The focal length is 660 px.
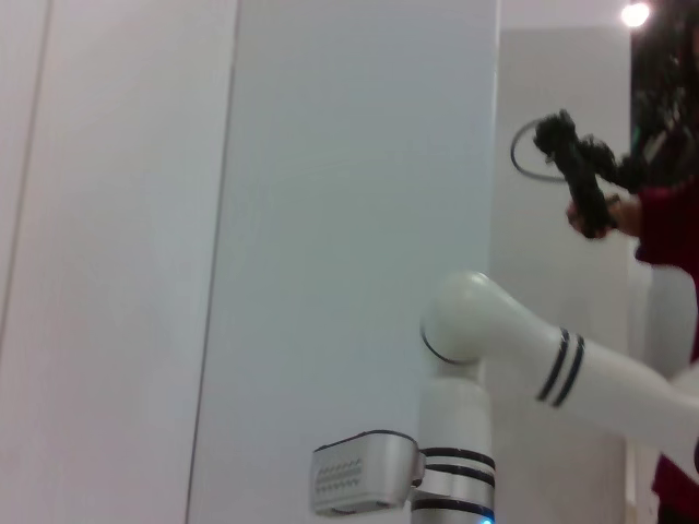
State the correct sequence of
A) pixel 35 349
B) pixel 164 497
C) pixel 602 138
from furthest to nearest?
1. pixel 602 138
2. pixel 164 497
3. pixel 35 349

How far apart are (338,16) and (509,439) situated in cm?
104.2

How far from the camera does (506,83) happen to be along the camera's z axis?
6.093ft

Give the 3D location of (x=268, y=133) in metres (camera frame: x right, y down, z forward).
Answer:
(-0.110, -0.195, 0.987)

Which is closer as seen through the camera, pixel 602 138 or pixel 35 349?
pixel 35 349

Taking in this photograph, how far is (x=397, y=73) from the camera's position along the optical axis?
0.96 metres

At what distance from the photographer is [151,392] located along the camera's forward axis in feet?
2.71

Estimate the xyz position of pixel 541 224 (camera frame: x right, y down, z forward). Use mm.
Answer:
(544, -111, 1829)

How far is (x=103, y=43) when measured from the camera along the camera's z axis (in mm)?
721

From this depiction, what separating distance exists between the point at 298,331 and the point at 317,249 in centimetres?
12.0

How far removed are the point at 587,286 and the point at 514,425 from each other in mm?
465

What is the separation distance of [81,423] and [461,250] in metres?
0.52

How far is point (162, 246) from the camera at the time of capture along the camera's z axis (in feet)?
2.76

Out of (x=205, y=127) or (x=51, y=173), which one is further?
(x=205, y=127)

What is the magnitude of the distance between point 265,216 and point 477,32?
1.311 ft

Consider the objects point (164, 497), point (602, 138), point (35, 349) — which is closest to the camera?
point (35, 349)

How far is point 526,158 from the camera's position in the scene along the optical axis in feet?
6.04

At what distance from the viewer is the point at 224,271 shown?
97.2cm

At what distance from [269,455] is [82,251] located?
39.9 centimetres

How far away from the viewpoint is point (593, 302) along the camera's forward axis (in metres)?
1.79

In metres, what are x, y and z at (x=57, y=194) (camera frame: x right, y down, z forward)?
(-0.275, -0.068, 0.649)

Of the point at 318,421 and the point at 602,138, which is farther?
the point at 602,138

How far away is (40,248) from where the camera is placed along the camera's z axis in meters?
0.63
